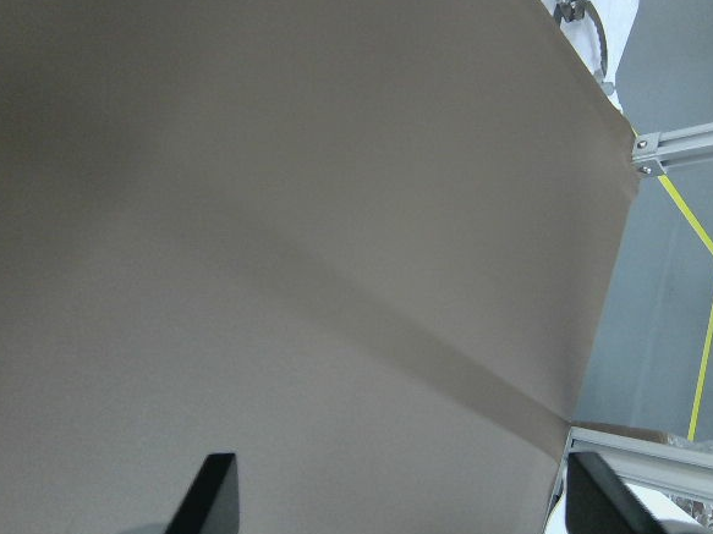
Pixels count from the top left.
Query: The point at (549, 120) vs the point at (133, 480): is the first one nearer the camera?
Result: no
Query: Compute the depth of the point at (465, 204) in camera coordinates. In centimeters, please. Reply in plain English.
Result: Maybe 46.6 centimetres.
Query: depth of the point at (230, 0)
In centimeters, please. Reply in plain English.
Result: About 33.9 centimetres from the camera.
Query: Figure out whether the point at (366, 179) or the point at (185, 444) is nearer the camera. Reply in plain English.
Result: It's the point at (185, 444).
